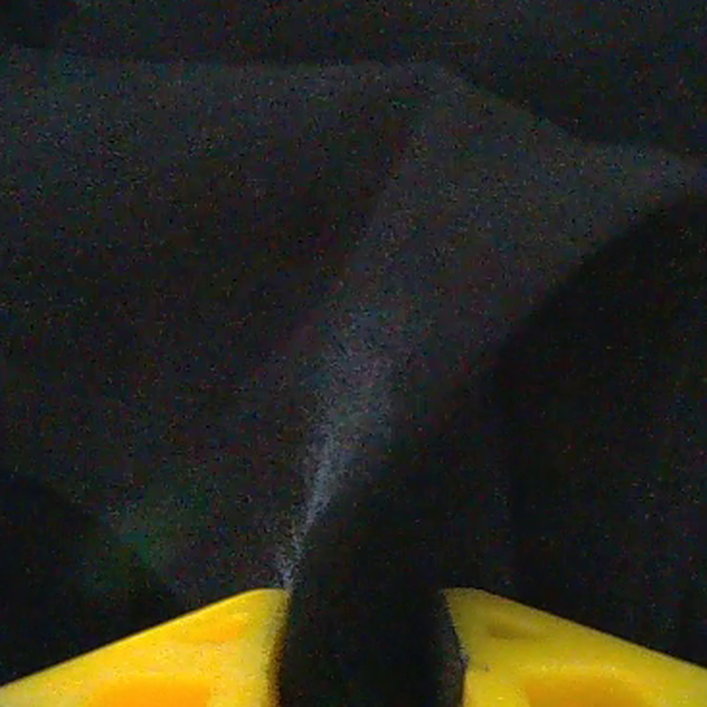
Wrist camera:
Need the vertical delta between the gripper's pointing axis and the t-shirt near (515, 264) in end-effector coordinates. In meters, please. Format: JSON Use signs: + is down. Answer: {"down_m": -0.042}
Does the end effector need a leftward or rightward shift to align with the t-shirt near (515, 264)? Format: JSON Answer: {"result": "right"}
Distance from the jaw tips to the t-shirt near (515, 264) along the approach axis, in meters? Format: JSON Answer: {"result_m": 0.014}
